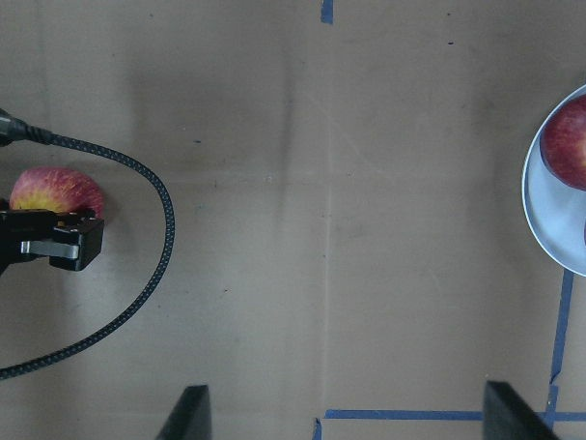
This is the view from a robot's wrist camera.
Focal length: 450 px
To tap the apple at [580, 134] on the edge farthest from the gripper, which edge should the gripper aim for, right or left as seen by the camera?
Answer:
right
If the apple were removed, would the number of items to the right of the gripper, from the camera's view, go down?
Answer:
yes
